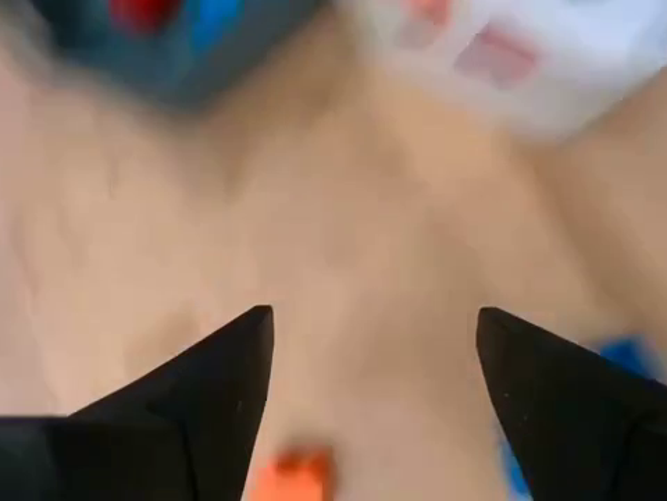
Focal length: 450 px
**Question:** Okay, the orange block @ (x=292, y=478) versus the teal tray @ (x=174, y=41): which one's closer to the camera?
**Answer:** the orange block

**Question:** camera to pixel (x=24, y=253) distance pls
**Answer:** 10.4 inches

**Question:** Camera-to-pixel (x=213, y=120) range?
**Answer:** 10.0 inches

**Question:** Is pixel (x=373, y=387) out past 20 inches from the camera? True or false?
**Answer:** false

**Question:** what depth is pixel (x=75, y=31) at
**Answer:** 10.8 inches

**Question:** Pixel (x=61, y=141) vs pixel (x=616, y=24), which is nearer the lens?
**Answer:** pixel (x=616, y=24)

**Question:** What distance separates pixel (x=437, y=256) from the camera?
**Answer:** 8.6 inches

